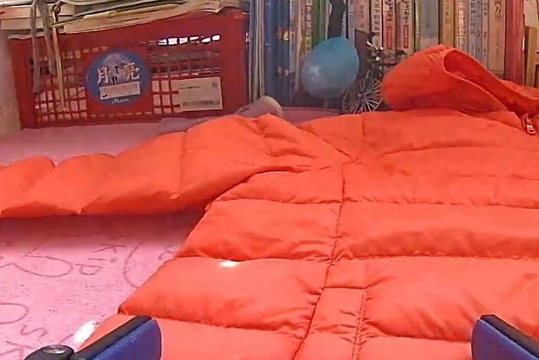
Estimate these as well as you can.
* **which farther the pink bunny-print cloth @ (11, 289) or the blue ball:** blue ball
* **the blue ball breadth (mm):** 80
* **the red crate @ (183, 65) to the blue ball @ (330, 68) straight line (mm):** 191
